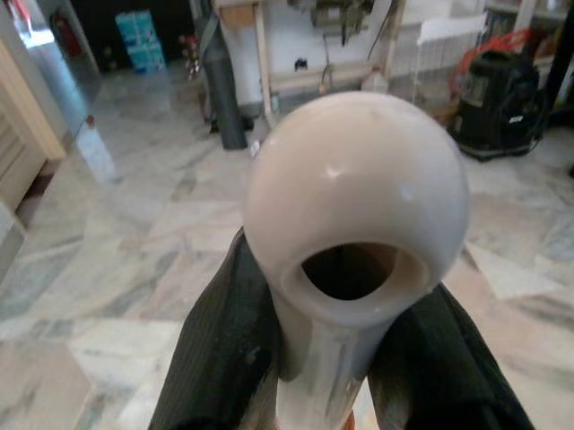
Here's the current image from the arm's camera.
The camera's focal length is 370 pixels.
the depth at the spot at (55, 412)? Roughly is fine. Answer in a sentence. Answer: The spot at (55, 412) lies at roughly 91 cm from the camera.
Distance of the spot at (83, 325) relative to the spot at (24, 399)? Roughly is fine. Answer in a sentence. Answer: The distance of the spot at (24, 399) from the spot at (83, 325) is about 22 cm.
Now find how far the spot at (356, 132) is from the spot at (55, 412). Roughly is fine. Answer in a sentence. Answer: Going straight from the spot at (55, 412) to the spot at (356, 132) covers 116 cm.
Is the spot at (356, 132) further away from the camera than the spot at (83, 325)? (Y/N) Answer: N.
